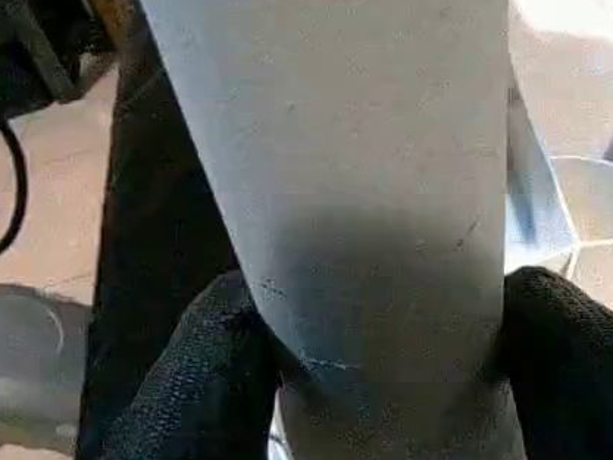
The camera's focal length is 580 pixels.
Query: How far does the tube at (346, 110) lie from the point of view of this shot?
Result: 63 mm
Query: What is the distance between the tube at (346, 110) and the spot at (262, 16), measured point to point?
Result: 13 mm
Query: Depth of the spot at (612, 412) from the viewer?
Result: 69 mm
